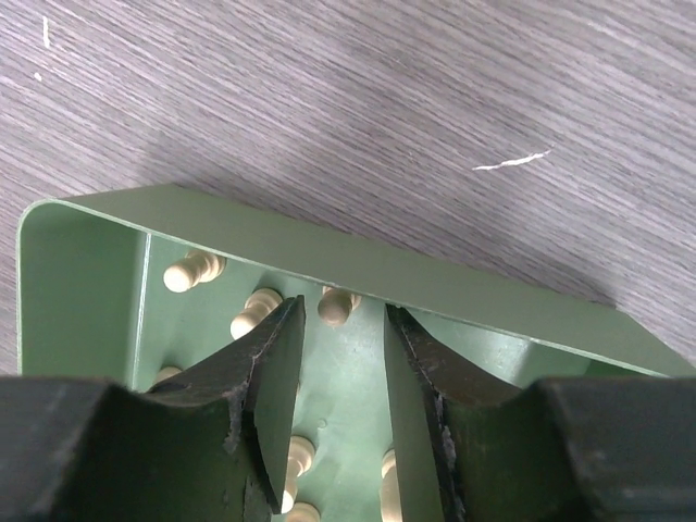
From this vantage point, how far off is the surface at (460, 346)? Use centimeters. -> 17.1 centimeters.
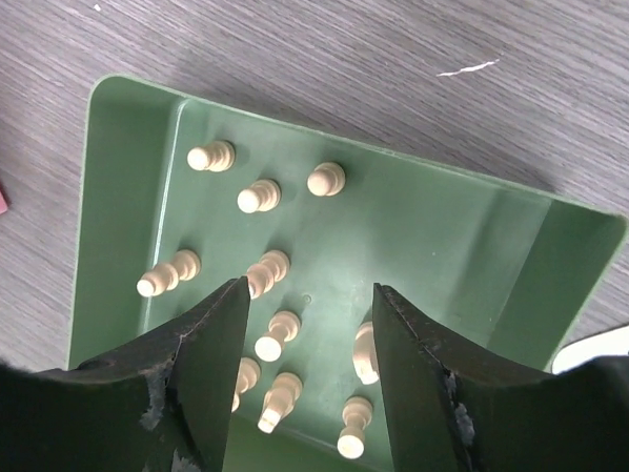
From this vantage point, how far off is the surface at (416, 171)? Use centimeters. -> 19.3 centimeters.
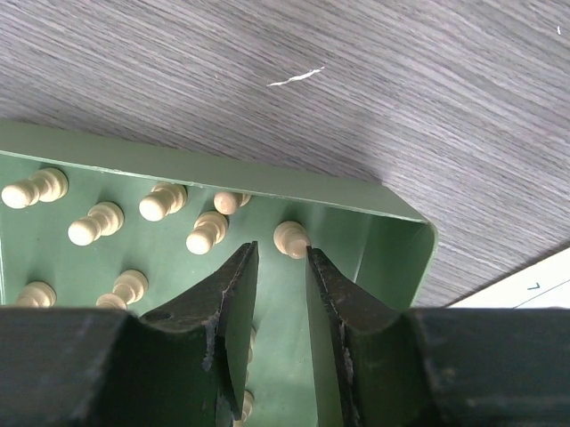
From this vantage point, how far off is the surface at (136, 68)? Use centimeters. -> 15.4 centimeters.
